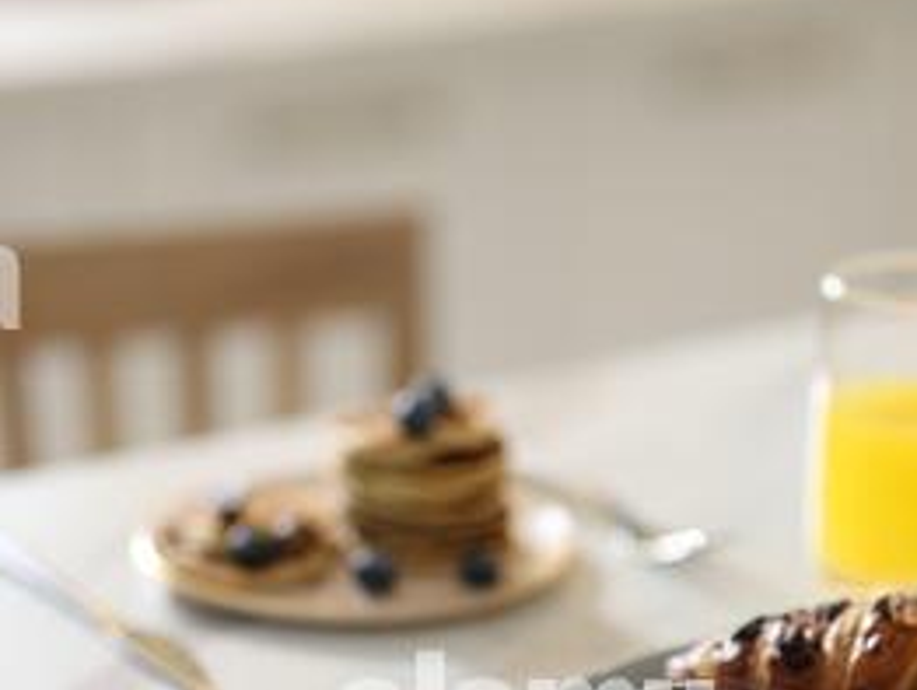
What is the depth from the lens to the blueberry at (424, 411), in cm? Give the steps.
Edge pixels: (397, 427), (449, 385)
Physical span parallel to the image plane ≈ 2.9 cm
Apparent span = sqrt((449 - 397)^2 + (427 - 385)^2) = 67 px
Focal length ≈ 3590 px
Depth = focal length * physical span / apparent span = 3590 * 2.9 / 67 = 155.4 cm
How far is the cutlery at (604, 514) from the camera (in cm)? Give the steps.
Edge pixels: (516, 477), (709, 548)
Physical span parallel to the image plane ≈ 9.1 cm
Apparent span = sqrt((709 - 516)^2 + (548 - 477)^2) = 206 px
Depth = focal length * physical span / apparent span = 3590 * 9.1 / 206 = 158.6 cm
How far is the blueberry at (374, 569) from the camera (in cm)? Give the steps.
Edge pixels: (374, 549), (374, 598)
Physical span parallel to the image plane ≈ 2.1 cm
Apparent span = 598 - 549 = 49 px
Depth = focal length * physical span / apparent span = 3590 * 2.1 / 49 = 153.9 cm
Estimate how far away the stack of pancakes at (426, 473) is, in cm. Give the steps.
Edge pixels: (343, 480), (510, 480)
Physical span parallel to the image plane ≈ 7.2 cm
Apparent span = 510 - 343 = 167 px
Depth = focal length * physical span / apparent span = 3590 * 7.2 / 167 = 154.8 cm
